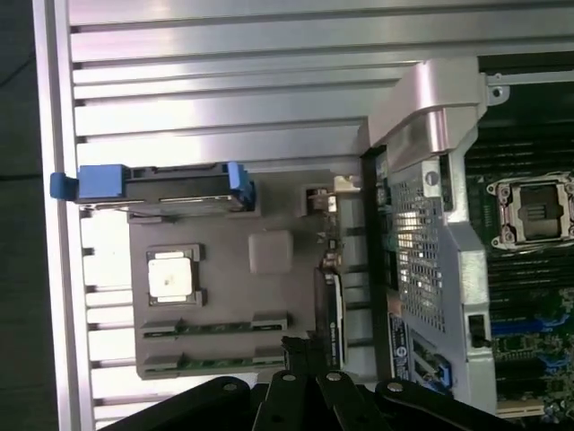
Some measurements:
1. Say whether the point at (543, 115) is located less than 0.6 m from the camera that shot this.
yep
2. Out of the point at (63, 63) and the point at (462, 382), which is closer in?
the point at (462, 382)
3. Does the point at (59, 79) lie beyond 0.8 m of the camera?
nope
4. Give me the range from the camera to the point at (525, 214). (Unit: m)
0.366 m
